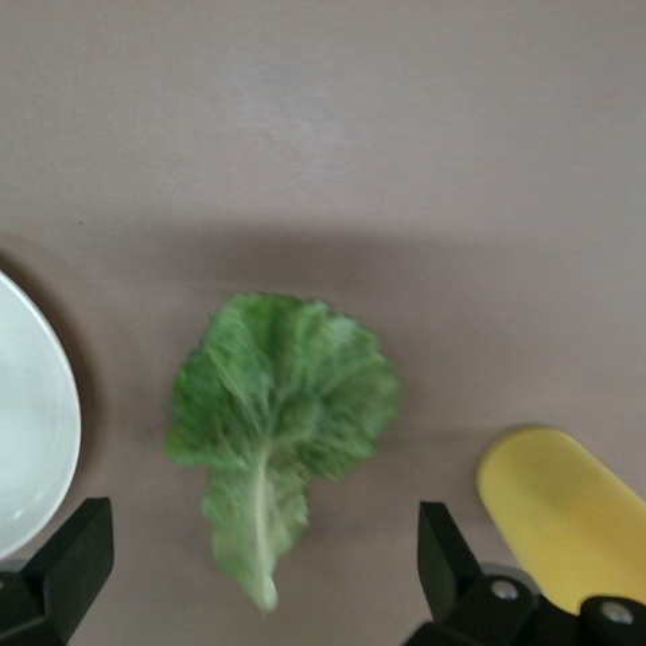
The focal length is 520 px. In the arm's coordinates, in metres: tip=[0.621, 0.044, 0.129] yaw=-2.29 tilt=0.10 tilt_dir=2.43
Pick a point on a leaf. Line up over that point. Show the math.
Leaf: pixel (277, 419)
Spot straight below the gripper: (281, 391)
Error right in the picture ≈ -0.002 m
Error up in the picture ≈ -0.014 m
Picture right, in the arm's axes = (cos(yaw), sin(yaw)) = (cos(-2.29), sin(-2.29)) = (-0.659, -0.752)
Picture up, in the arm's axes = (-sin(yaw), cos(yaw)) = (0.752, -0.659)
Move = error right × picture right + error up × picture up = -0.002 × (-0.659, -0.752) + (-0.014) × (0.752, -0.659) = (-0.009, 0.011) m
Target = tip + move = (0.621, 0.044) + (-0.009, 0.011) = (0.612, 0.055) m
Length of the move = √((-0.009)² + 0.011²) = 0.014 m
Lined up already (within 0.02 m)? 0.014 < 0.02, so yes
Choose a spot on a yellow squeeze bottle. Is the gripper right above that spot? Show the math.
Yellow squeeze bottle: pixel (591, 537)
Spot straight below the gripper: (281, 391)
Error right in the picture ≈ 0.129 m
Error up in the picture ≈ -0.040 m
Picture right, in the arm's axes = (cos(yaw), sin(yaw)) = (cos(-2.29), sin(-2.29)) = (-0.659, -0.752)
Picture up, in the arm's axes = (-sin(yaw), cos(yaw)) = (0.752, -0.659)
Move = error right × picture right + error up × picture up = 0.129 × (-0.659, -0.752) + (-0.040) × (0.752, -0.659) = (-0.115, -0.071) m
Target = tip + move = (0.621, 0.044) + (-0.115, -0.071) = (0.506, -0.027) m
Length of the move = √((-0.115)² + (-0.071)²) = 0.135 m
Lined up (within 0.02 m)? 0.135 ≥ 0.02, so no
